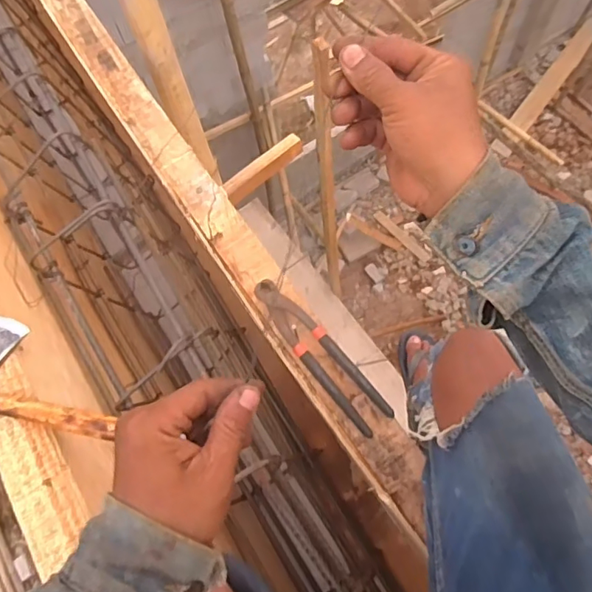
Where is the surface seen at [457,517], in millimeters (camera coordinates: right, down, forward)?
(147, 197, 475)

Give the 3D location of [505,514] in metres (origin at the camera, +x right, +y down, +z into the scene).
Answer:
(0.179, 0.183, 0.444)

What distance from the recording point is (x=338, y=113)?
0.304m

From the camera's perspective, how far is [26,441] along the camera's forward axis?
22.54 inches

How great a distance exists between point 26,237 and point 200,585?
25.33 inches

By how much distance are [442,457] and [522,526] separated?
3.87 inches

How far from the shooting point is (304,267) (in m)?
2.714

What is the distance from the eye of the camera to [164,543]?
0.275 metres

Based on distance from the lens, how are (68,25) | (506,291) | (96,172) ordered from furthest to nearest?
(96,172) → (68,25) → (506,291)

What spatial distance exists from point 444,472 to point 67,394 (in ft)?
1.463

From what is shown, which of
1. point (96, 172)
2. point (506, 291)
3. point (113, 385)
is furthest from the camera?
point (96, 172)

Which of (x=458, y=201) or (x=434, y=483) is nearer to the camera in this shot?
(x=458, y=201)

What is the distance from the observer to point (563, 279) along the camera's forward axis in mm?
279

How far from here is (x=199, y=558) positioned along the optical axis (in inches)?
11.17

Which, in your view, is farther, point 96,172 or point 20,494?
point 96,172

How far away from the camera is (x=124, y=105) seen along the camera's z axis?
29.73 inches

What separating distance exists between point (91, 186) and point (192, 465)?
1161mm

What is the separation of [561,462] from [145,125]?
66.4 centimetres

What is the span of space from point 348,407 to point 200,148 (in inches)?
26.54

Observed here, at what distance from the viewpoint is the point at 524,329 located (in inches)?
11.95

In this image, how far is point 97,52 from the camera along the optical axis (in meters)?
0.789

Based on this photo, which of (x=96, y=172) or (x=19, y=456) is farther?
(x=96, y=172)

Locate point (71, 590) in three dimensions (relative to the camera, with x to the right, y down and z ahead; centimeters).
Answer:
(-10.6, 13.8, 26.4)
